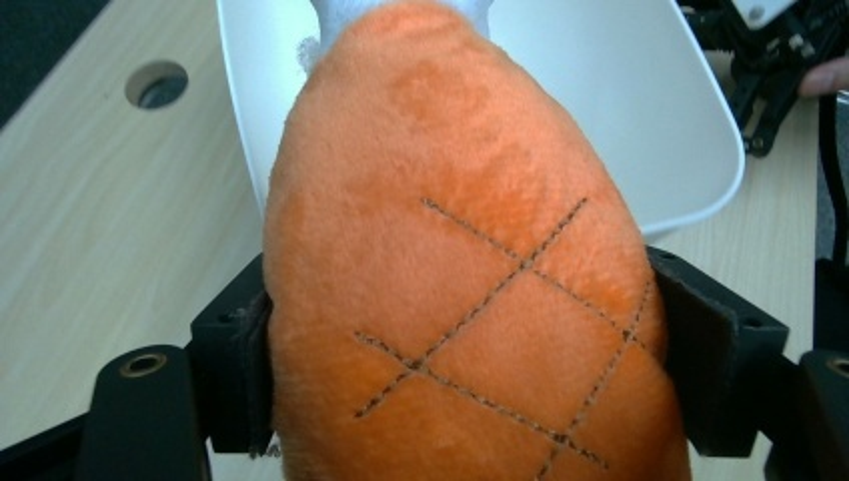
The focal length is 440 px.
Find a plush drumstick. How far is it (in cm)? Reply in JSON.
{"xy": [461, 261], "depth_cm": 6.5}
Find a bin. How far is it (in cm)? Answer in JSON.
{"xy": [641, 129], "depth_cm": 22.4}
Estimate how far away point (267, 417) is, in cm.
7.3
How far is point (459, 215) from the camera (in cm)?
6.6
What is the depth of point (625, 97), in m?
0.236
